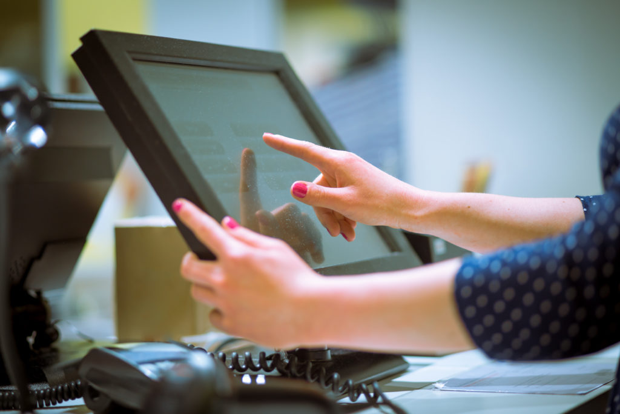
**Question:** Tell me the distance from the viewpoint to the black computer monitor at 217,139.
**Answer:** 91.2 cm

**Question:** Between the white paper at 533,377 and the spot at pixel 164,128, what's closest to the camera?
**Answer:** the spot at pixel 164,128

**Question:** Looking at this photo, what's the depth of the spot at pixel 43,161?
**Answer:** 105.9 cm

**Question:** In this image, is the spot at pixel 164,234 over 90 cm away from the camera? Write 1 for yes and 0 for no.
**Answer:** 1

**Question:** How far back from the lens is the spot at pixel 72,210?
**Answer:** 112.2 cm

